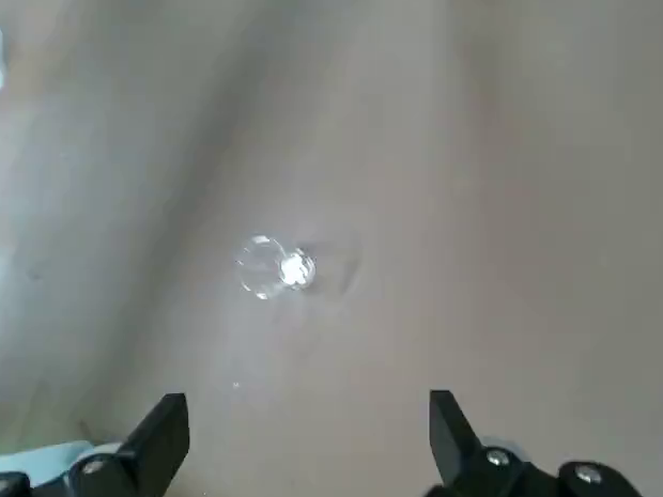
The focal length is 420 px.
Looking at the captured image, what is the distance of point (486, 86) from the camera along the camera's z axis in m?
0.343

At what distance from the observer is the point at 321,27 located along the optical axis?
41.3 cm

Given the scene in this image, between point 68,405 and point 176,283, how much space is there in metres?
0.222

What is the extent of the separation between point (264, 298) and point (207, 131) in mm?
199

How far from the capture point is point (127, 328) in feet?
1.569

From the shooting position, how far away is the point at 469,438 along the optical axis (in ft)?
0.350

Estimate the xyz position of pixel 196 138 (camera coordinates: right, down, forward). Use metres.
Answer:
(-0.152, -0.124, 0.465)

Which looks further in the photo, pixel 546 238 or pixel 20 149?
pixel 20 149

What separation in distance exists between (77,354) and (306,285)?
326 millimetres

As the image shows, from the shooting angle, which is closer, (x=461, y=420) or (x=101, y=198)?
(x=461, y=420)

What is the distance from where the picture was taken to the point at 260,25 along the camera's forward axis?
17.49 inches

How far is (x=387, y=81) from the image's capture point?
379 millimetres

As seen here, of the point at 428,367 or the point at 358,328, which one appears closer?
the point at 428,367

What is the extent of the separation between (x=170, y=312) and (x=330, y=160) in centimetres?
24.2

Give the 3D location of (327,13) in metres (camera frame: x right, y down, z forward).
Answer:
(-0.004, -0.235, 0.412)

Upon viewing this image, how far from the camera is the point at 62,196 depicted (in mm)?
550

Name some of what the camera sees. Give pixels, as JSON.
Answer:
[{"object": "small clear round glass vessel", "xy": [275, 267]}]

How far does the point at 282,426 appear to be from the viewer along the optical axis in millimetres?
387
